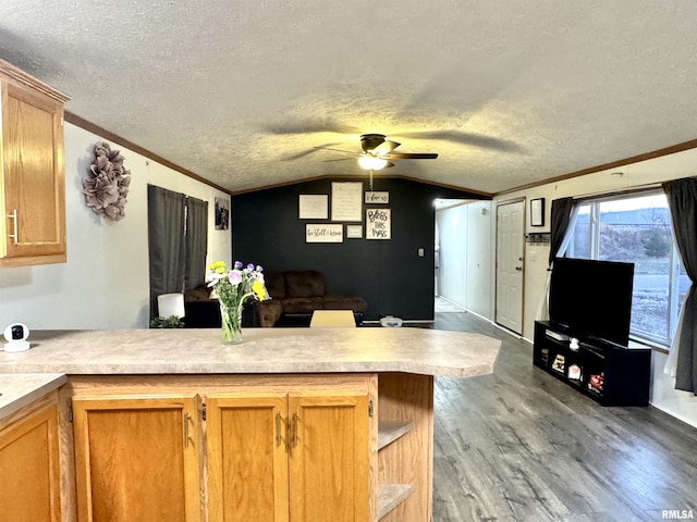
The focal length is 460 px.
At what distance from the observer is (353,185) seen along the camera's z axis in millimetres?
7738

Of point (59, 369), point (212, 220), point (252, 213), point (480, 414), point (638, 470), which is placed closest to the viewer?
point (59, 369)

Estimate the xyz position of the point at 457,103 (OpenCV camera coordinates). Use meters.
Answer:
(0.79, -1.14, 3.35)

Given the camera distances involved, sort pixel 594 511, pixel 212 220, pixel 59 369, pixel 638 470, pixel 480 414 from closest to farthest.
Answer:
pixel 59 369 < pixel 594 511 < pixel 638 470 < pixel 480 414 < pixel 212 220

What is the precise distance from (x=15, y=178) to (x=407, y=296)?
6.57m

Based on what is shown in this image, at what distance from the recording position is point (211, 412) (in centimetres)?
180

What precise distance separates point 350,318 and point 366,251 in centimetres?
261

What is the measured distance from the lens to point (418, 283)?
7.89 m

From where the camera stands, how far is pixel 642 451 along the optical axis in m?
3.12

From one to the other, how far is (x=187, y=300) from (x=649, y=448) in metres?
3.95

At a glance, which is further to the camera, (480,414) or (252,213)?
(252,213)

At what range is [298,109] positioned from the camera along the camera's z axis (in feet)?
11.2

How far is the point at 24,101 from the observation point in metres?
1.84

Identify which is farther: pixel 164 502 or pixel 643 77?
pixel 643 77

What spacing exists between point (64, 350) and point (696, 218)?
4.12m

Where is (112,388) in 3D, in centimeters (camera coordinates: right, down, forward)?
(-92, 50, 180)

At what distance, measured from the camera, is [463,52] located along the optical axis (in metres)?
2.43

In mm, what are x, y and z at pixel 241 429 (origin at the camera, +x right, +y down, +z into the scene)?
(-421, 661, 1823)

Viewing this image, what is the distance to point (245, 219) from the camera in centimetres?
769

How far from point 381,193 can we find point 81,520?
21.5 feet

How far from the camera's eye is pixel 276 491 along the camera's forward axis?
184cm

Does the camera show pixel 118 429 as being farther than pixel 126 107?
No

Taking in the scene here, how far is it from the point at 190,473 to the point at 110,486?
1.06 feet
